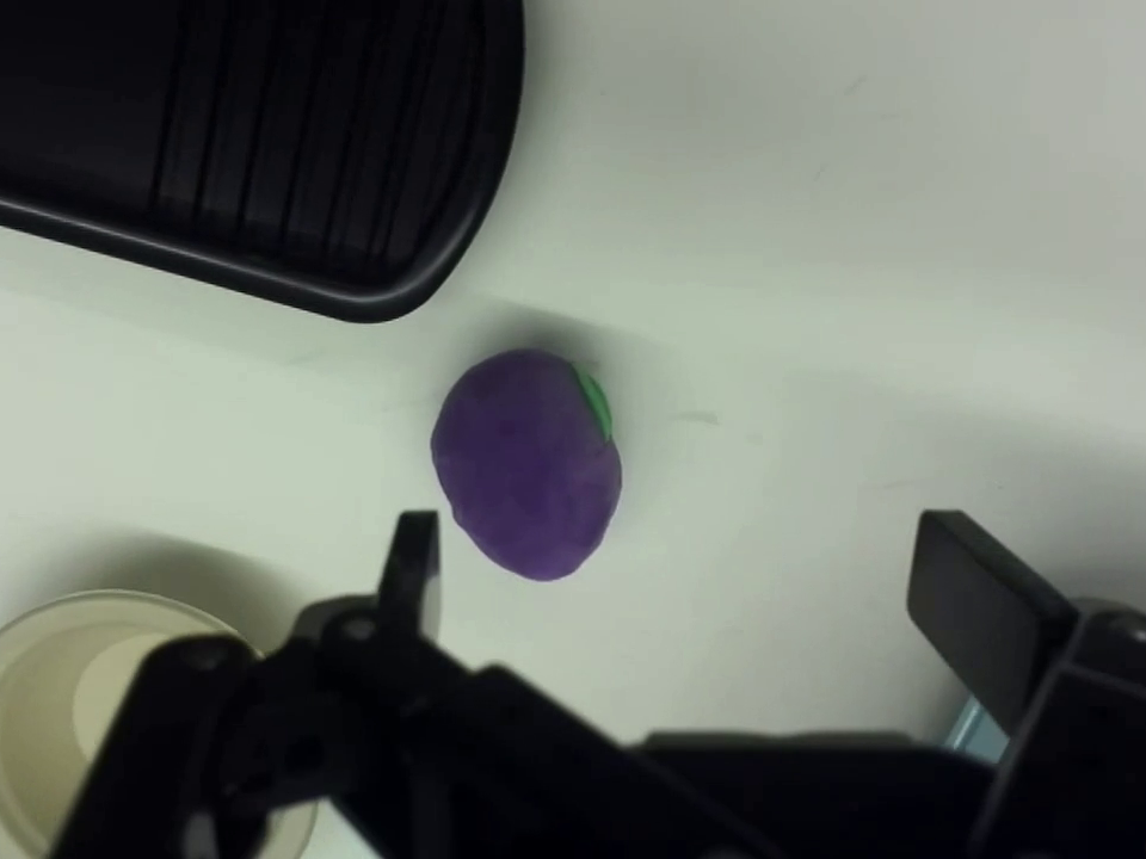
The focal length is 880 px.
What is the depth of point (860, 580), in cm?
36.9
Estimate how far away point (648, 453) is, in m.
0.360
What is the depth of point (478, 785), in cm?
8.7
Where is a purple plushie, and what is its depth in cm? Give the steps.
Pixel: (525, 465)
Endpoints: (503, 352), (552, 580)
Apparent span = √((552 − 503)² + (580 − 352)²) = 233 px
True span ≈ 8.6 cm
Distance from the camera = focal length × true span ÷ apparent span = 880 × 8.6 ÷ 233 = 32.5 cm
